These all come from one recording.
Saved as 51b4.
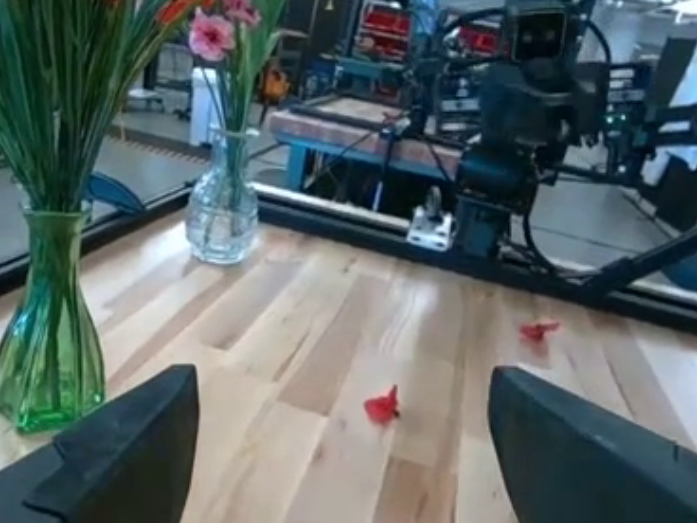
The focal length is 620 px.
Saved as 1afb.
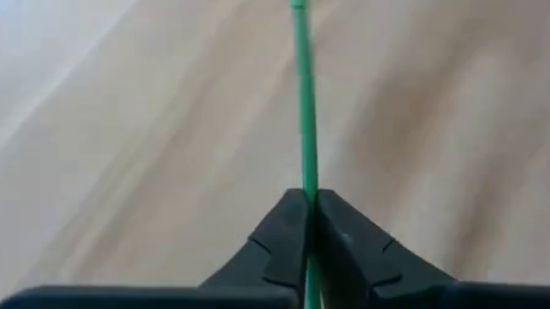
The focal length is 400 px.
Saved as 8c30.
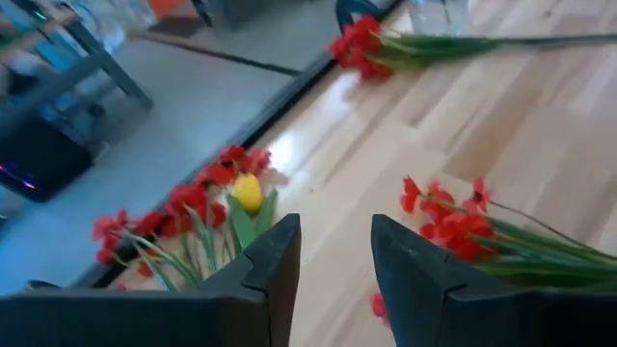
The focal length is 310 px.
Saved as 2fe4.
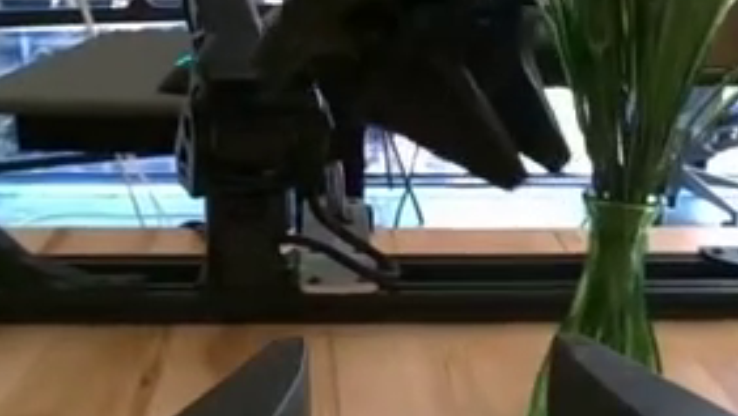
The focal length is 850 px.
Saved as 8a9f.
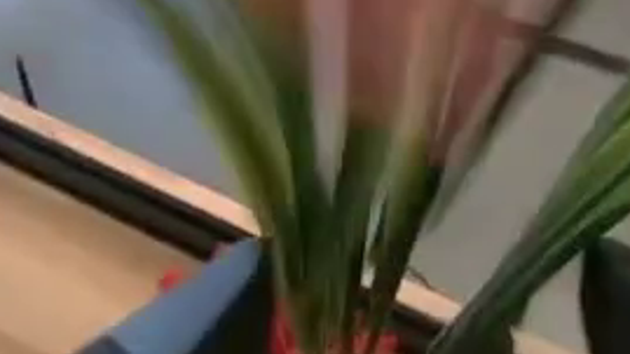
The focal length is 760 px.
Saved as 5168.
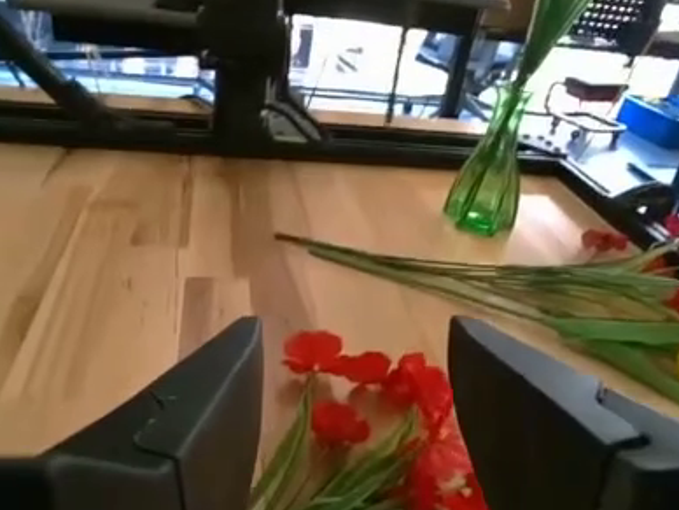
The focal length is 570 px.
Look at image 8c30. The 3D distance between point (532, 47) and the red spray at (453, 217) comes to 27.5 centimeters.
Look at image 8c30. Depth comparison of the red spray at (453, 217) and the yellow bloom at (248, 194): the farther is the yellow bloom.
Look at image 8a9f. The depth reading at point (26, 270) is 43.5 centimeters.
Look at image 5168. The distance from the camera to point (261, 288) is 39.5 centimeters.
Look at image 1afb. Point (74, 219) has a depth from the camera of 17.3 centimeters.
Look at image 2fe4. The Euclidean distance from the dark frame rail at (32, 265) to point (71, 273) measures 2.4 centimeters.
